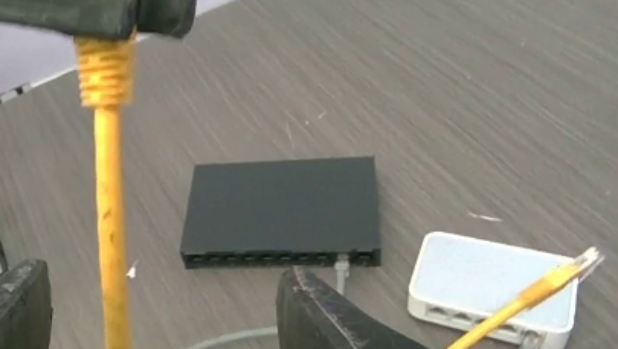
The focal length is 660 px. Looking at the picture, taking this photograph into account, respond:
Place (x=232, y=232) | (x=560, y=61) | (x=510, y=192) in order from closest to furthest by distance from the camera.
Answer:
(x=232, y=232) → (x=510, y=192) → (x=560, y=61)

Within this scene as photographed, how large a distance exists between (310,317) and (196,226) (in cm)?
44.3

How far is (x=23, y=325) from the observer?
112 millimetres

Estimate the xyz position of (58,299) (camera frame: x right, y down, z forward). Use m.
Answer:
(-0.211, 0.106, 0.530)

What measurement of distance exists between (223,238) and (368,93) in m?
0.232

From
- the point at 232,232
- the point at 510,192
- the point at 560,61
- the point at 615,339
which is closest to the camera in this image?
the point at 615,339

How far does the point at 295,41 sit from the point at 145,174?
0.238 m

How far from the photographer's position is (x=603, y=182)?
1.897 feet

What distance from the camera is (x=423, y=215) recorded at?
1.862 ft

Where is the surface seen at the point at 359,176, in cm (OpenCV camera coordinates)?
(3.9, 0.2, 57.0)

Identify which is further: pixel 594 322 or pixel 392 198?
pixel 392 198

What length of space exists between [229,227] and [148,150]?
16.0 cm

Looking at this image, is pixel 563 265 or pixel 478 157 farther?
pixel 478 157

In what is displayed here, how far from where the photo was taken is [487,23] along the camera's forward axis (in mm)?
738

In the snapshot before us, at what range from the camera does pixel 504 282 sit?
19.18 inches

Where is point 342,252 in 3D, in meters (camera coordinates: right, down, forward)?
(0.024, 0.060, 0.519)

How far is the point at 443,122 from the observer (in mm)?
642

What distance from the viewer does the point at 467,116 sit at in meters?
0.643

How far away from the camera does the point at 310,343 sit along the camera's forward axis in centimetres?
11.3

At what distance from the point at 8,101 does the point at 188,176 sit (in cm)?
27.5

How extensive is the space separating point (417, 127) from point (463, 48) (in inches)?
4.85

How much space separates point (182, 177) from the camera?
618 mm

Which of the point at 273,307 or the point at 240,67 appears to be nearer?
the point at 273,307
